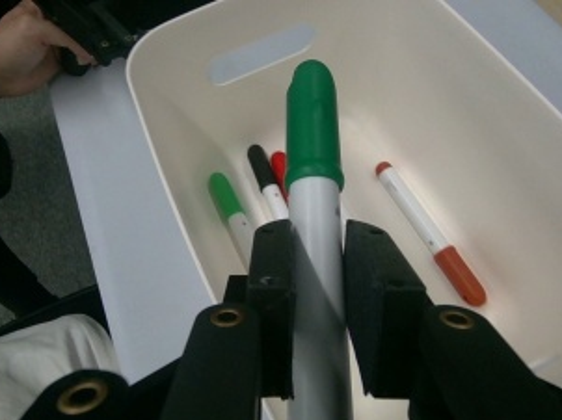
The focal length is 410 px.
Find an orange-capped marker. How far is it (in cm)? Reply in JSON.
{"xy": [449, 259], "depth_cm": 29.5}
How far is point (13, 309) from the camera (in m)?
0.573
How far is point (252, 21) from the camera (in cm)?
26.3
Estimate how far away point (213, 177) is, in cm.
34.0
